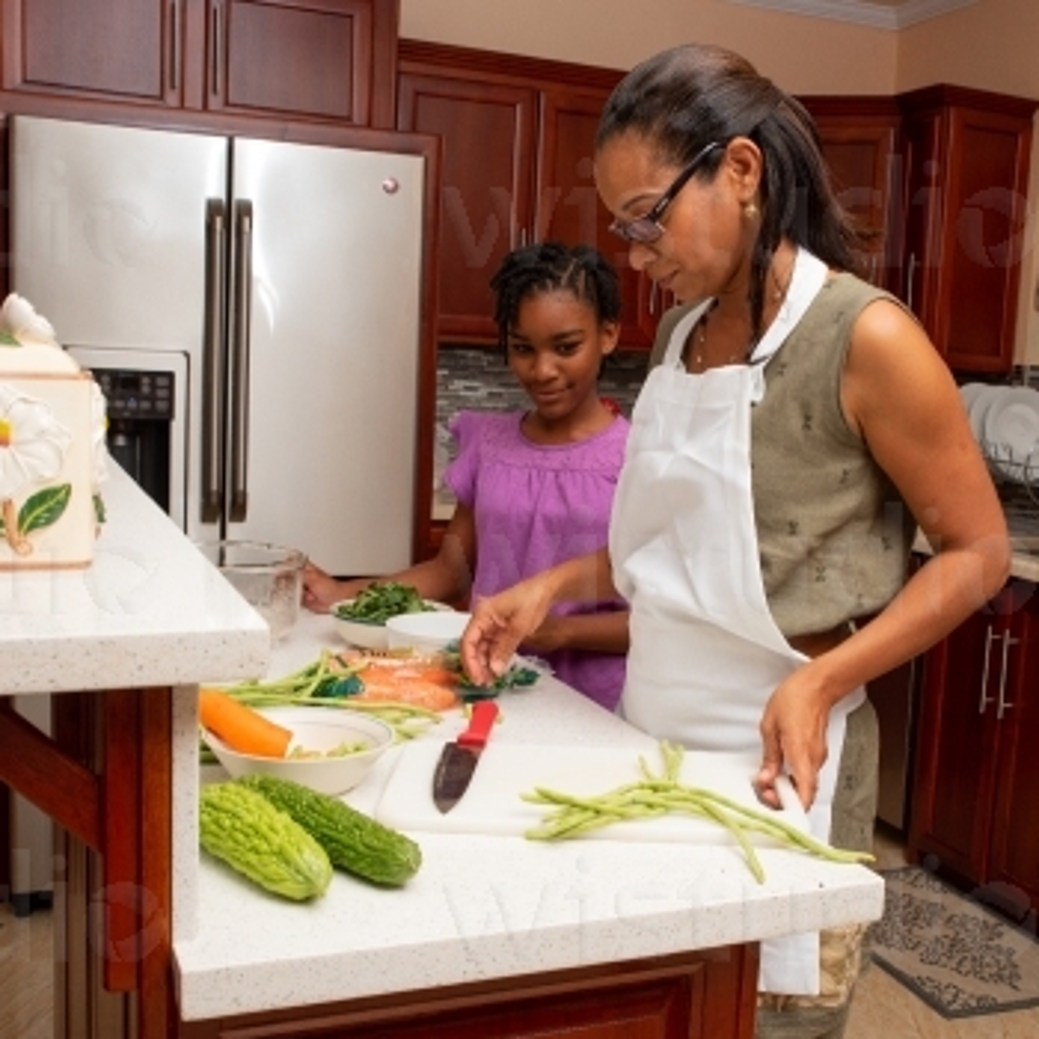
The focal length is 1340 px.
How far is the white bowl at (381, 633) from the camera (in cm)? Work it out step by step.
Edges: (333, 623), (456, 611)
Actual span ~ 15.9 cm
Span in the image = sqrt((456 - 333)**2 + (623 - 611)**2) = 124 px
Distance = focal length * actual span / span in the image = 1340 * 15.9 / 124 = 171.8 cm
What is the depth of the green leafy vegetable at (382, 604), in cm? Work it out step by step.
Edges: (336, 617), (416, 590)
Actual span ~ 11.4 cm
Span in the image = sqrt((416 - 336)**2 + (617 - 590)**2) = 84 px
Distance = focal length * actual span / span in the image = 1340 * 11.4 / 84 = 181.9 cm
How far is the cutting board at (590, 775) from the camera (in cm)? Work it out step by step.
Edges: (376, 802), (809, 816)
Actual span ~ 36.7 cm
Span in the image = sqrt((809 - 376)**2 + (816 - 802)**2) = 433 px
Distance = focal length * actual span / span in the image = 1340 * 36.7 / 433 = 113.6 cm
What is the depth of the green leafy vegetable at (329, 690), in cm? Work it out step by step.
Edges: (219, 686), (427, 730)
Actual span ~ 21.9 cm
Span in the image = sqrt((427 - 219)**2 + (730 - 686)**2) = 213 px
Distance = focal length * actual span / span in the image = 1340 * 21.9 / 213 = 137.8 cm
